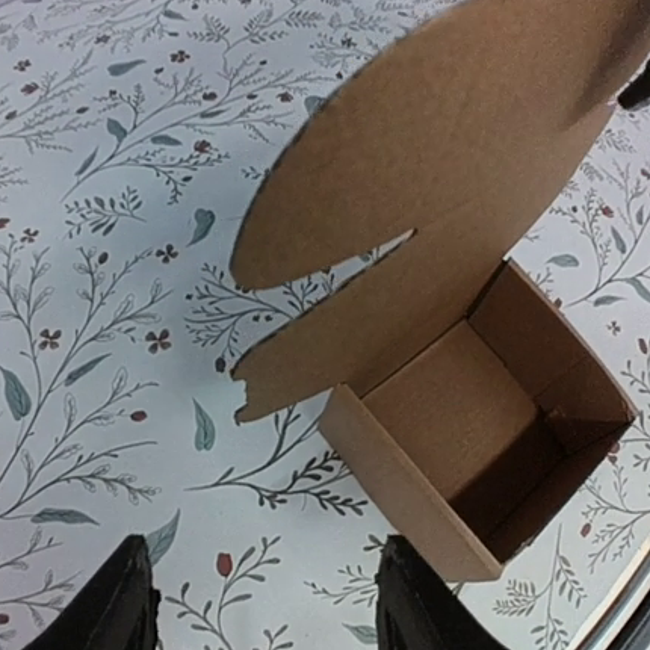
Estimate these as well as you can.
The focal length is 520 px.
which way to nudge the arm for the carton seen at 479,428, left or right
right

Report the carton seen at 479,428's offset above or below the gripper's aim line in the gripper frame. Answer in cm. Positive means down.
8

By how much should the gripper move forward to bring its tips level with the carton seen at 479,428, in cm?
13

